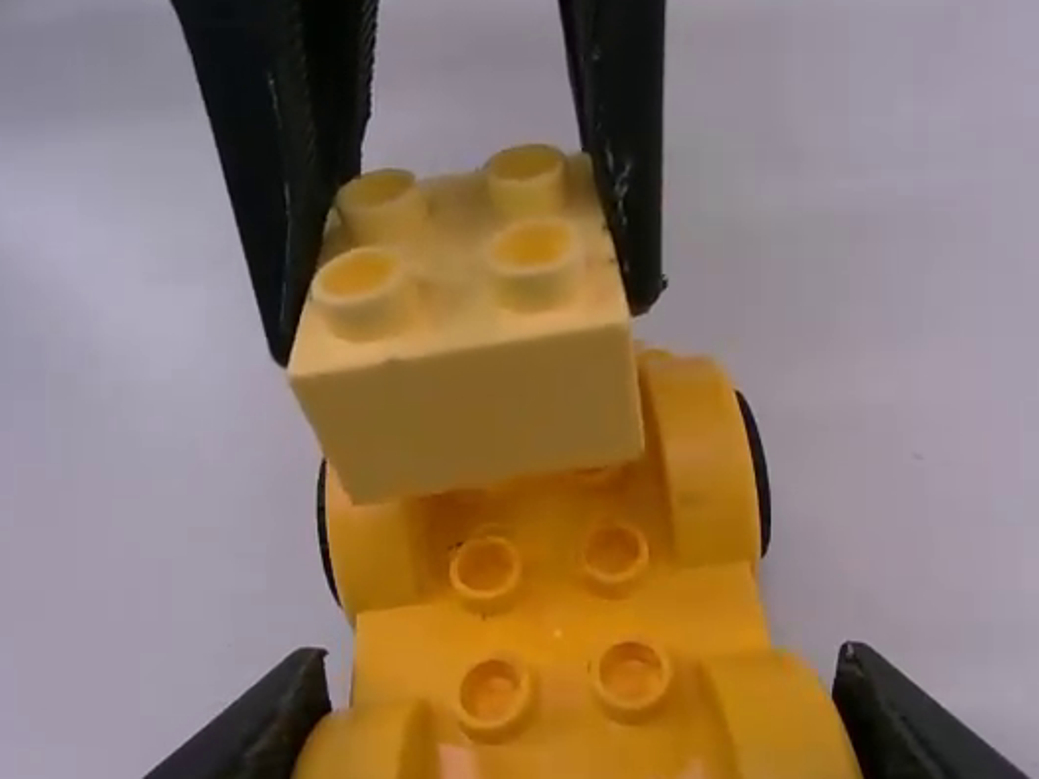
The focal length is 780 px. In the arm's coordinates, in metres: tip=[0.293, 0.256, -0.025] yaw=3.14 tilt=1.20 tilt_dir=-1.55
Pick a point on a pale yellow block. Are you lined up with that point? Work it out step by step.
Pale yellow block: pixel (493, 411)
Spot straight below the gripper: (589, 693)
Offset right in the picture ≈ -0.007 m
Offset up in the picture ≈ 0.014 m
Picture right, in the arm's axes = (cos(yaw), sin(yaw)) = (cos(3.14), sin(3.14)) = (-1.000, 0.002)
Picture up, in the arm's axes = (-sin(yaw), cos(yaw)) = (-0.002, -1.000)
Move = offset right · picture right + offset up · picture up = -0.007 · (-1.000, 0.002) + 0.014 · (-0.002, -1.000) = (0.007, -0.014) m
New position = tip + move = (0.293, 0.256) + (0.007, -0.014) = (0.300, 0.242) m
Distance to move = √(0.007² + (-0.014)²) = 0.016 m
Lined up (within 0.02 m)? 0.016 < 0.02, so yes
